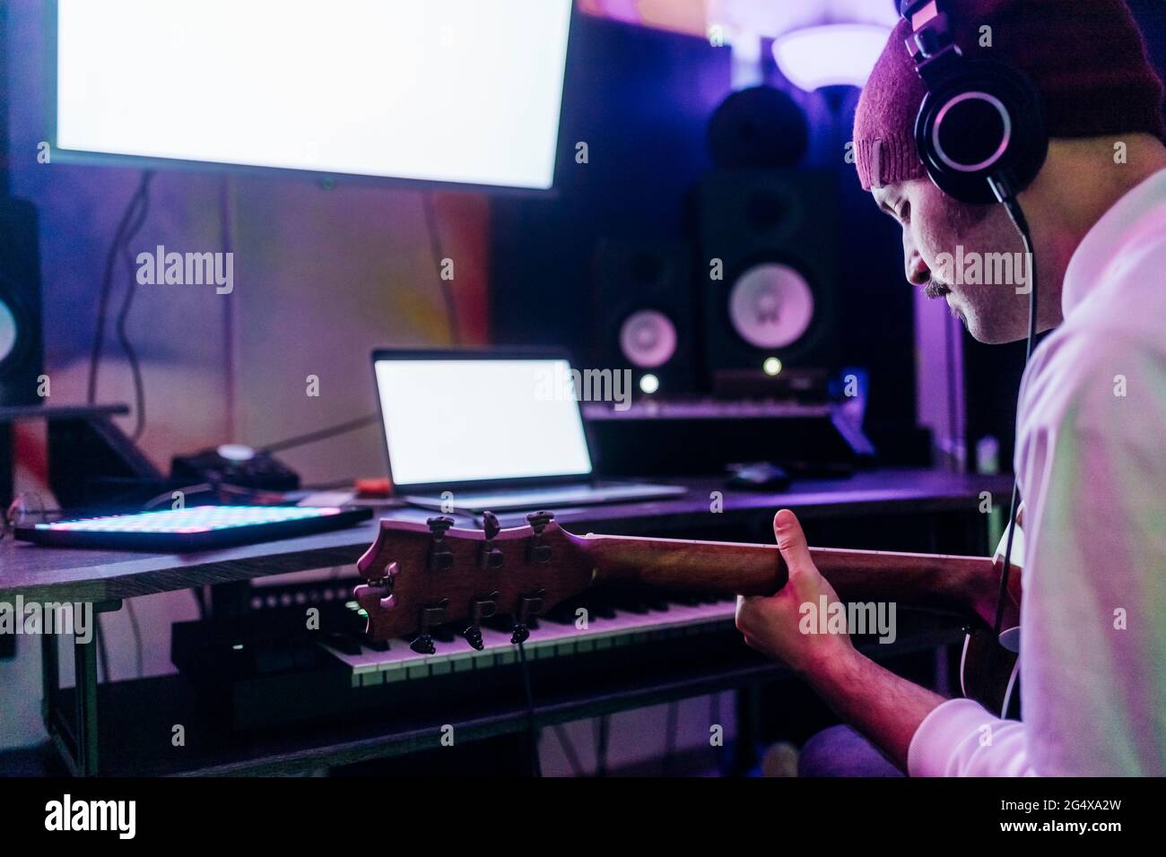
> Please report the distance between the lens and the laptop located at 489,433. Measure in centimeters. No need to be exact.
About 159 cm.
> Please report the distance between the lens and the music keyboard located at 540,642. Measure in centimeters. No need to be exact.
About 130 cm.
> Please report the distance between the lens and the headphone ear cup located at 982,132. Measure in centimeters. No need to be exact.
About 95 cm.
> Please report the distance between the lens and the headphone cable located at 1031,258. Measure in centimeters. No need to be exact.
About 100 cm.
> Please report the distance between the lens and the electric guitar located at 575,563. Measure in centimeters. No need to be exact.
About 106 cm.
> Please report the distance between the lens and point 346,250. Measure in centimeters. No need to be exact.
About 187 cm.
